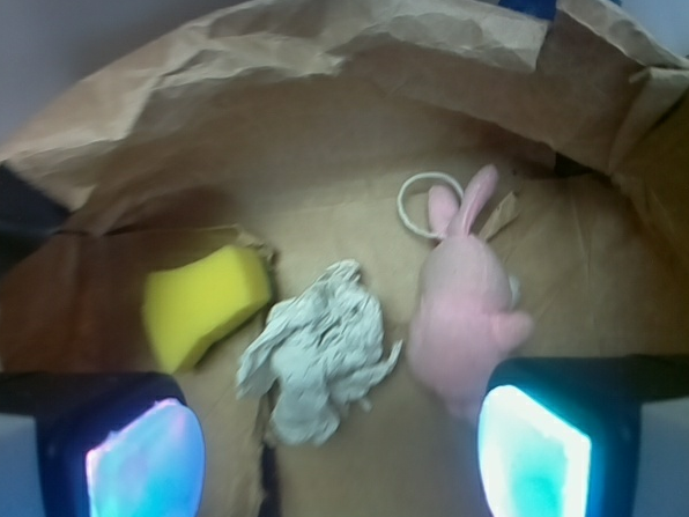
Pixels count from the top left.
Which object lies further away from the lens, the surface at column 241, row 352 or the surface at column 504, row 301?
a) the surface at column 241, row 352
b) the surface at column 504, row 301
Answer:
a
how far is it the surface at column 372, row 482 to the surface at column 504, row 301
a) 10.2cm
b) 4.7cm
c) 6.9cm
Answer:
a
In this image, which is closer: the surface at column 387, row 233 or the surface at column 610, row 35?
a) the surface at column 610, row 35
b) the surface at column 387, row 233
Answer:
a
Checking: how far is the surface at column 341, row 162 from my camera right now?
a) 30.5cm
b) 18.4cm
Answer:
b
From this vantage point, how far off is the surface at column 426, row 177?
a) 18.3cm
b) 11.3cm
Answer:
a
